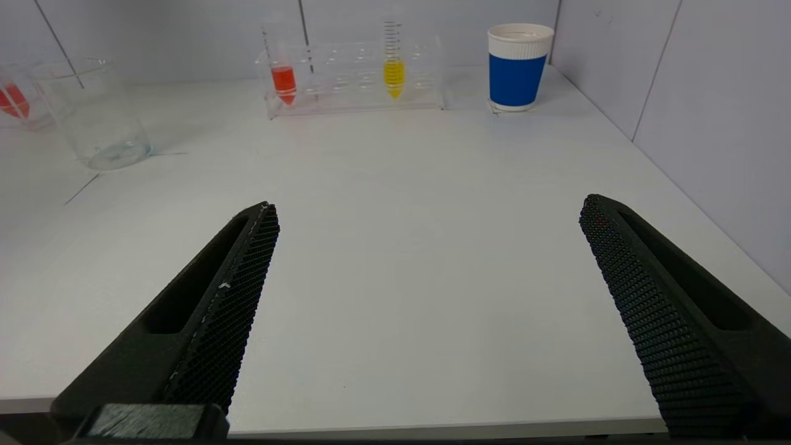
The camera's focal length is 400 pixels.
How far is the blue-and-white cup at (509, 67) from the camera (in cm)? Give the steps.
True size ≈ 6.4 cm
Endpoints: (489, 67), (543, 67)
Size in pixels = 543 − 489 = 54 px
Distance from the camera = focal length × true size ÷ size in pixels = 400 × 6.4 ÷ 54 = 47.4 cm
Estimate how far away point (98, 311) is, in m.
0.289
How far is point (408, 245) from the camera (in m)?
0.330
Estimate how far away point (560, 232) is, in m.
0.332
